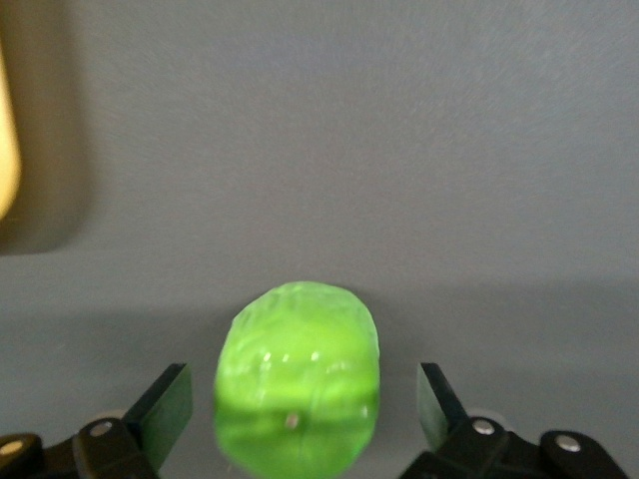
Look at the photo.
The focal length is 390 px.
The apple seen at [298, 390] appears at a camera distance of 129 millimeters.
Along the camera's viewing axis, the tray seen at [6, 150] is 172 millimeters out.
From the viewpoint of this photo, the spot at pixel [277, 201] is 190 millimeters away.
